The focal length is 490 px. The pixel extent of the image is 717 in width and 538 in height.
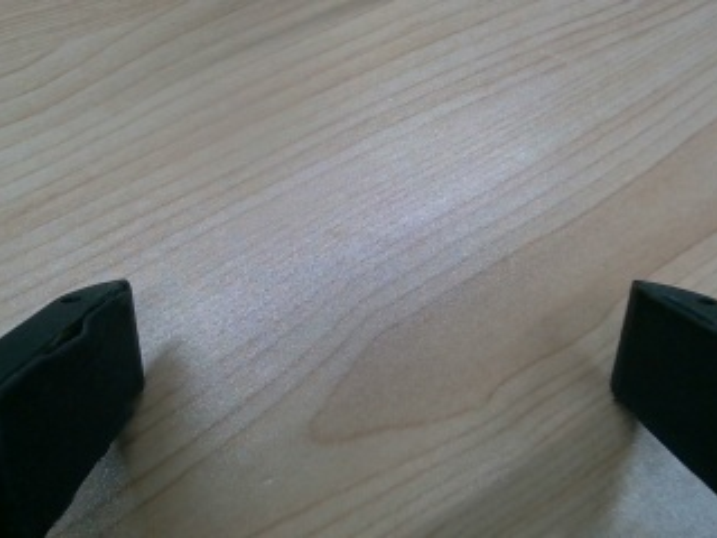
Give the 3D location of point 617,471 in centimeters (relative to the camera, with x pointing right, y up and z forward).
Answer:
(4.7, -3.7, 9.2)

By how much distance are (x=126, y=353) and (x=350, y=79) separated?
0.094 metres

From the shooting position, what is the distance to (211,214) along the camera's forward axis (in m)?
0.112

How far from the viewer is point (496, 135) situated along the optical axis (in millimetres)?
127

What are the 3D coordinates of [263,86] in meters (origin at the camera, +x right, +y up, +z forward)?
(-0.026, 0.050, 0.131)

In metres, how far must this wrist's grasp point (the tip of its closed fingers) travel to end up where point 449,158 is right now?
0.042

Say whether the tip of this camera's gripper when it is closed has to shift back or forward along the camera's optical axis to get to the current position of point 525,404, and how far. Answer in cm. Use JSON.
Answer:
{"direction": "back", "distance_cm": 1.7}

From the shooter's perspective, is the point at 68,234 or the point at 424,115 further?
the point at 424,115

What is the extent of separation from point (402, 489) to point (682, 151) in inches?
4.29

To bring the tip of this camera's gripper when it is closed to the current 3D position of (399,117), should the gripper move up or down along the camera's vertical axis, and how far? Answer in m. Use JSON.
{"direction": "up", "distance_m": 0.047}

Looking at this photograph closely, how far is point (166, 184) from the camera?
0.115m

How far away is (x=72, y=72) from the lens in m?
0.130

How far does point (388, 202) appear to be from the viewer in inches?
4.58

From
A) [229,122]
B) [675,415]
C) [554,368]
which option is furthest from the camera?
[229,122]

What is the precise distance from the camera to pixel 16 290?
0.101m

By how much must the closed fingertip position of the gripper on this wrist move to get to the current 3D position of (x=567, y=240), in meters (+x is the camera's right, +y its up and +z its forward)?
(0.045, 0.014, 0.000)

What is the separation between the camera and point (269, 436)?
9.1cm

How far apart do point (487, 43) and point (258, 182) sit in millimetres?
80

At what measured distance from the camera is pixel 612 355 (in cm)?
10.2

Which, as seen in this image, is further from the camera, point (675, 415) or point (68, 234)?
point (68, 234)

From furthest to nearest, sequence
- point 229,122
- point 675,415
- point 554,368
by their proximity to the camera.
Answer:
point 229,122
point 554,368
point 675,415

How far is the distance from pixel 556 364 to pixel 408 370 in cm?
3.0

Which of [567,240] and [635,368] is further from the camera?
[567,240]

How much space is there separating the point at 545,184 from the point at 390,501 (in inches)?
3.18

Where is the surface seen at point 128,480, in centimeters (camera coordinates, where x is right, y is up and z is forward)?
(-4.2, -3.9, 8.6)

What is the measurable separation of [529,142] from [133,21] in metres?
0.119

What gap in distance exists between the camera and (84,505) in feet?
0.273
